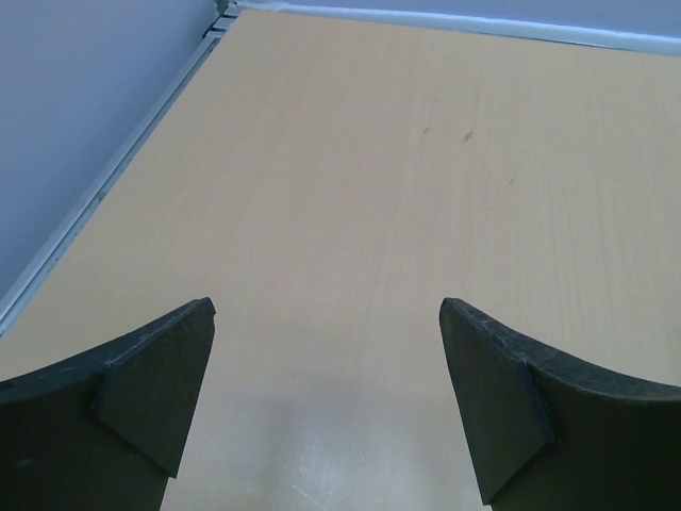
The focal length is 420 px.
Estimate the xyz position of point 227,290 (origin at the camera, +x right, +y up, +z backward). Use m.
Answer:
(-0.072, -0.018, -0.256)

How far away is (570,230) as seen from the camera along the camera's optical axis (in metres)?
0.276

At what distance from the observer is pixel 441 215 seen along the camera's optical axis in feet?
0.936

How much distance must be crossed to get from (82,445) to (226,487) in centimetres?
14.1

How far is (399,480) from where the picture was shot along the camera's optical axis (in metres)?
0.197

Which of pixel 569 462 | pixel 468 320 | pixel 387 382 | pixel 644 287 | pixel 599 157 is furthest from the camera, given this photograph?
pixel 599 157

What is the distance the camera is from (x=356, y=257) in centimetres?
26.8

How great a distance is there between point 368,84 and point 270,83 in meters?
0.088

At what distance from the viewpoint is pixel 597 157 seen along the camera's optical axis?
1.030ft

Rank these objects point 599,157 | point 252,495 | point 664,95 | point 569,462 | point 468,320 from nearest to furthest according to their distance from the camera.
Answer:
point 569,462, point 468,320, point 252,495, point 599,157, point 664,95

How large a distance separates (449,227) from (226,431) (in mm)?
184

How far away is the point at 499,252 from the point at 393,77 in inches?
7.97

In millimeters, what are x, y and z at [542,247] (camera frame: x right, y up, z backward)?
(129, 9, -269)

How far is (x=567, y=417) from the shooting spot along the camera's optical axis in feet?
0.222

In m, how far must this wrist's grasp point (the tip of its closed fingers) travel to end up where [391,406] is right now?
0.094

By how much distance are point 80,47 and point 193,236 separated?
7.22 inches

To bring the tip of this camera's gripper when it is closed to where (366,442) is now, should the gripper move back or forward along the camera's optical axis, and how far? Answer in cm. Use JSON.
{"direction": "forward", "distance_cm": 5.7}

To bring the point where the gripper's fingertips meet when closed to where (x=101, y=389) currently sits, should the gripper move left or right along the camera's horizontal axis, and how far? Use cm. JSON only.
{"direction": "left", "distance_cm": 4.2}

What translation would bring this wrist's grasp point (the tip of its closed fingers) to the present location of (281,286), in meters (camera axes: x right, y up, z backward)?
(-0.032, 0.001, -0.107)

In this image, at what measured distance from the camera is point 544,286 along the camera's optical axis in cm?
25.3

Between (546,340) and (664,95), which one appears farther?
(664,95)

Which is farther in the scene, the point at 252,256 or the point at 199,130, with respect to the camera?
the point at 199,130

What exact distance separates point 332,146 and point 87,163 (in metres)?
0.201

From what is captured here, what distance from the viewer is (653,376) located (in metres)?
0.221

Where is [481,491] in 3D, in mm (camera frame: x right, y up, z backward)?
(38, -63, -113)

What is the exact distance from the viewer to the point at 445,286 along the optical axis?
0.254 m

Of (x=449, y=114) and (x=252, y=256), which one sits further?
(x=449, y=114)
